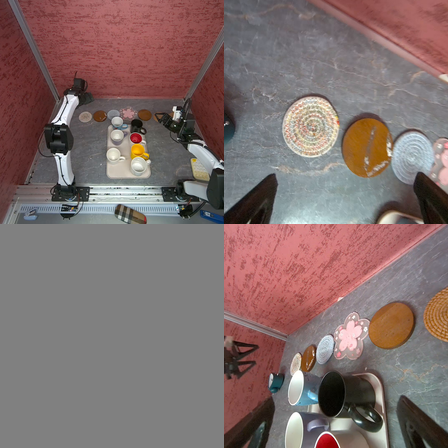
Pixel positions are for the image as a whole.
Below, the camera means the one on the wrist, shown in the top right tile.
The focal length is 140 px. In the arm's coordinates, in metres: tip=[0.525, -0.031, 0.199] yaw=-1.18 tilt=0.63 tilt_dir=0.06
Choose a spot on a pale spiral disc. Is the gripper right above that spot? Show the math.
Pale spiral disc: pixel (310, 127)
Going straight down, the gripper lands at: (323, 140)
Error right in the picture ≈ -0.024 m
Error up in the picture ≈ 0.025 m
Picture right, in the arm's axes = (cos(yaw), sin(yaw)) = (cos(-1.18), sin(-1.18)) = (0.381, -0.925)
Picture up, in the arm's axes = (-sin(yaw), cos(yaw)) = (0.925, 0.381)
Move = error right × picture right + error up × picture up = -0.024 × (0.381, -0.925) + 0.025 × (0.925, 0.381) = (0.014, 0.032) m
Target = tip + move = (0.525, -0.031) + (0.014, 0.032) = (0.539, 0.001) m
Distance to move = √(0.014² + 0.032²) = 0.035 m
Lined up (within 0.02 m)? 0.035 ≥ 0.02, so no
